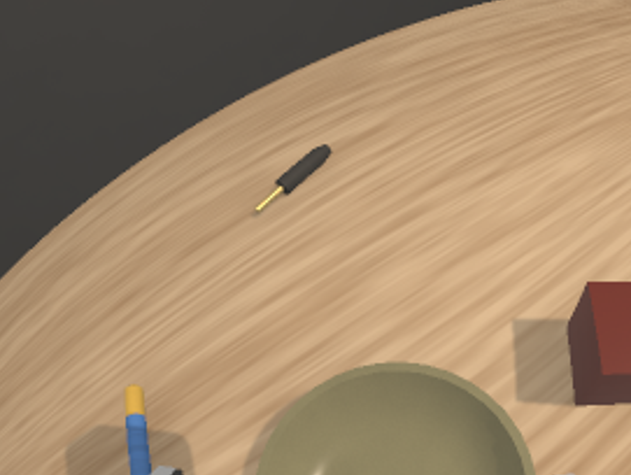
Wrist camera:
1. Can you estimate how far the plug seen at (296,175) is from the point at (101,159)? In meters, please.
Roughly 0.399 m
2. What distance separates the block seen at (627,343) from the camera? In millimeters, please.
Roughly 92 mm
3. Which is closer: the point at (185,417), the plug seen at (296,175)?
The point at (185,417)
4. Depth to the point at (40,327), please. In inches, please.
Roughly 8.8 in
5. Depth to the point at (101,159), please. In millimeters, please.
Roughly 497 mm
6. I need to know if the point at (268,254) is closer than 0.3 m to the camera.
Yes
